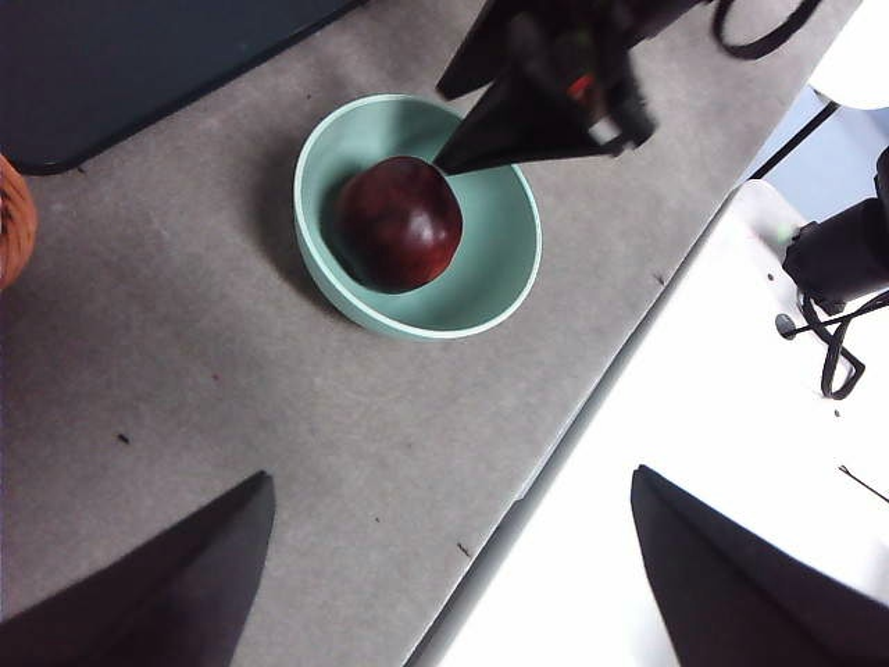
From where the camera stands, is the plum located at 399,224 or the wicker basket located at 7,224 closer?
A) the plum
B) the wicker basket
B)

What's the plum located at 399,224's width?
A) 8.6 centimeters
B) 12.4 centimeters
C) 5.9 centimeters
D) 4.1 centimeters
C)

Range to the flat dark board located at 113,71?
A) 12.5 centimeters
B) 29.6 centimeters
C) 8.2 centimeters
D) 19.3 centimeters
B)

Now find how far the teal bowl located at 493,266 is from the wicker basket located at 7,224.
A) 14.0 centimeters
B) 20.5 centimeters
B)

